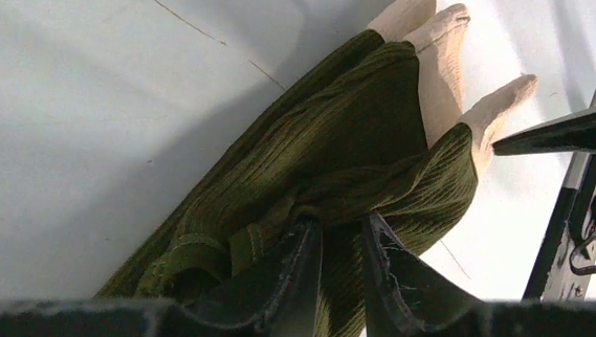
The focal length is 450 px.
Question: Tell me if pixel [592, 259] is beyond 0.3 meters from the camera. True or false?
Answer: True.

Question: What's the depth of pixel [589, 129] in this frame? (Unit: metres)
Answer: 0.113 meters.

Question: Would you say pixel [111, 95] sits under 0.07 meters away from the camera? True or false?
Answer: False.

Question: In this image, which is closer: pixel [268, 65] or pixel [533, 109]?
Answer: Pixel [268, 65].

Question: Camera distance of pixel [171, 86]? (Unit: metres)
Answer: 0.117 meters.

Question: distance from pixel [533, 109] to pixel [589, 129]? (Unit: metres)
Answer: 0.184 meters.

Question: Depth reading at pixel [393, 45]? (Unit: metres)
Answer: 0.147 meters.

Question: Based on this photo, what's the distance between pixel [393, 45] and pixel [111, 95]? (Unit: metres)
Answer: 0.087 meters.

